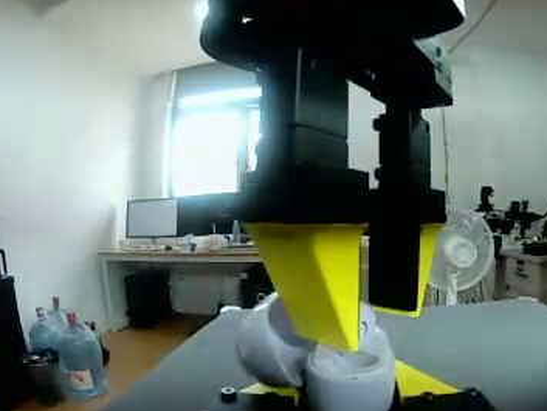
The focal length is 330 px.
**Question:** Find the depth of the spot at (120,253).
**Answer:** Around 94.9 in

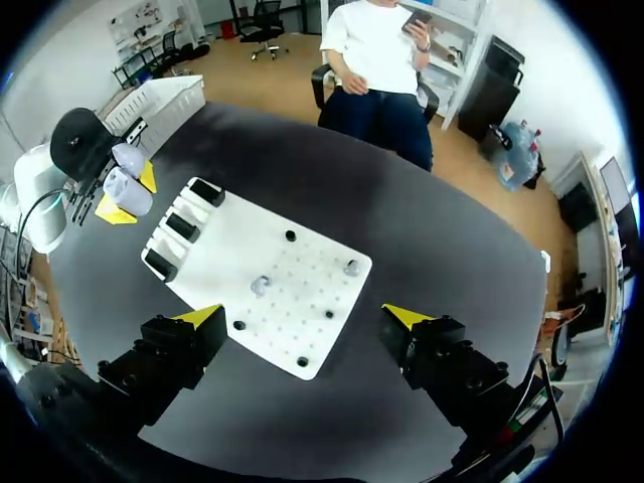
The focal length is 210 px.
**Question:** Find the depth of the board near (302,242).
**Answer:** Around 10.0 in

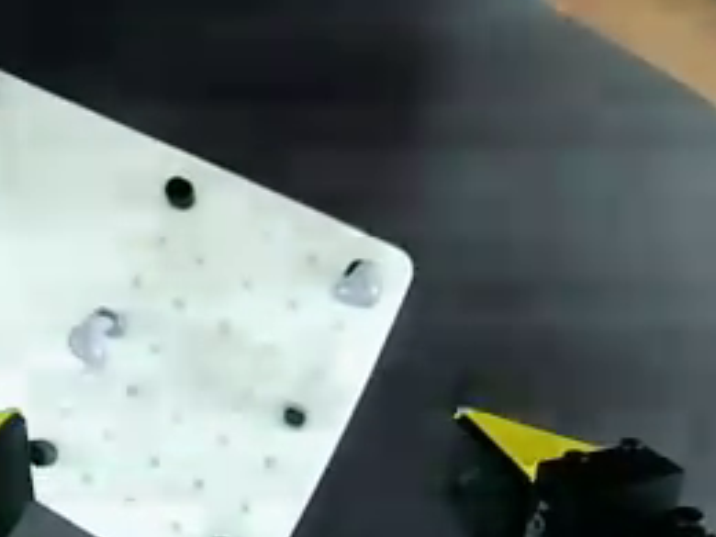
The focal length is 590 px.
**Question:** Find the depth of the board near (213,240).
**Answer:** Around 9.1 in

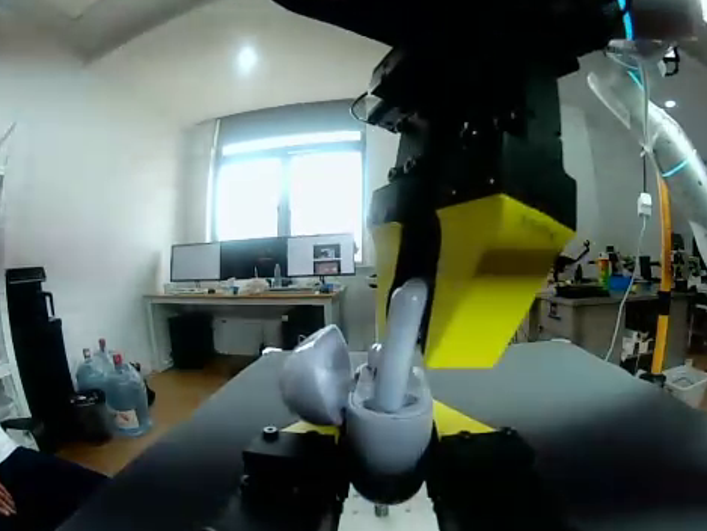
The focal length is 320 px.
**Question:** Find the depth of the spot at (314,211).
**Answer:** Around 120.7 in

